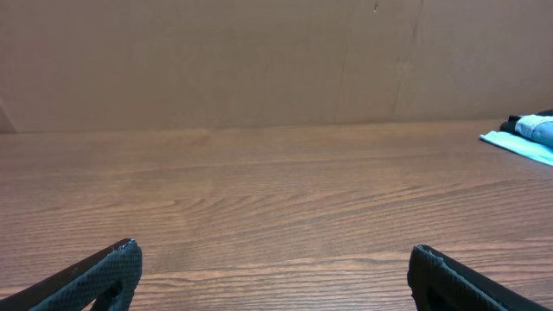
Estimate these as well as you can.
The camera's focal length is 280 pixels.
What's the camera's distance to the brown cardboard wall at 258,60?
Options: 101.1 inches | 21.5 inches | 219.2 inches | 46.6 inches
21.5 inches
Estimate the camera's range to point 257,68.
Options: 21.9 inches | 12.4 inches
21.9 inches
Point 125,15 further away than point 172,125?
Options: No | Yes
No
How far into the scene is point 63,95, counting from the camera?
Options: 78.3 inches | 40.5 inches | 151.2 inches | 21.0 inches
21.0 inches
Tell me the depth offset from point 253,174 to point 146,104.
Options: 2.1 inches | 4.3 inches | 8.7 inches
4.3 inches
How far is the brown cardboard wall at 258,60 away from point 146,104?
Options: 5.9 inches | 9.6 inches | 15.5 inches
9.6 inches
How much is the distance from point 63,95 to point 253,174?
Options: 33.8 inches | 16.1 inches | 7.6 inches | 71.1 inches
16.1 inches
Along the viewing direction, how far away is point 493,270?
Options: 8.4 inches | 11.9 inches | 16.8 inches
11.9 inches
